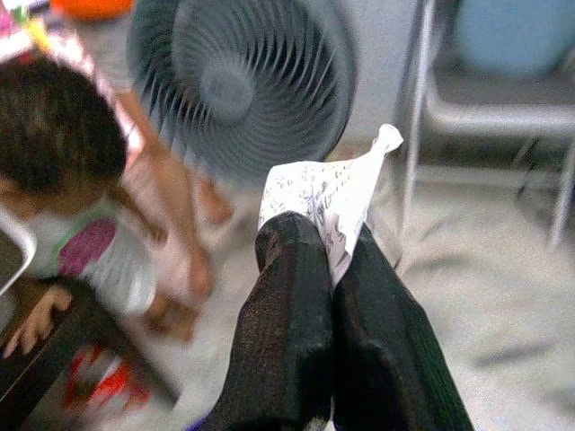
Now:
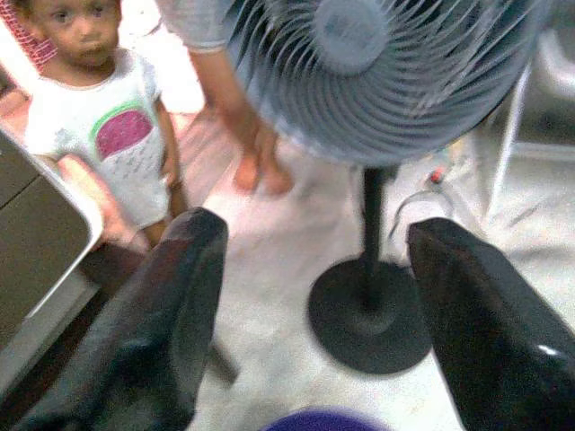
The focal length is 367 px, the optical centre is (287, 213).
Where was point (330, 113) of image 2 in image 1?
[224, 151]
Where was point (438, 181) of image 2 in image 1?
hidden
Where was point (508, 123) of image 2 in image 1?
[410, 152]
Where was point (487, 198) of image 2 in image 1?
[401, 217]
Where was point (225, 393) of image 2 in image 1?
[167, 415]
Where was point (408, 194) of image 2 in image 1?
hidden
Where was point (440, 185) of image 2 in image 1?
hidden
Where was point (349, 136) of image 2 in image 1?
[240, 168]
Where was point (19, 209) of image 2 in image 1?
out of view
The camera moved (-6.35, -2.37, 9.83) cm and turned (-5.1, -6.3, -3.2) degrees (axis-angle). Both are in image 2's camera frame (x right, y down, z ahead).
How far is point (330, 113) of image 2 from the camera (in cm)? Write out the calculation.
Match in image 1: (224, 151)
Lens distortion: small
With the camera's turn undone = (224, 151) rotated by (5.1, 6.3, 3.2) degrees = (269, 115)
Shift in x = 269 - 330 = -61 px
Pixels from centre = 269 - 287 = -18 px
Depth = (focal length × move right - pixels from centre × move ahead) / shift = (367 × (-6.35) - (-18) × 9.83) / (-61) = (-2330.45 - (-176.94)) / (-61) = -2153.51 / (-61) = 35.3 cm
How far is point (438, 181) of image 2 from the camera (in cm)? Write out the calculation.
Match in image 1: hidden, so can't triangulate
Estimated depth ≈ 105.8 cm
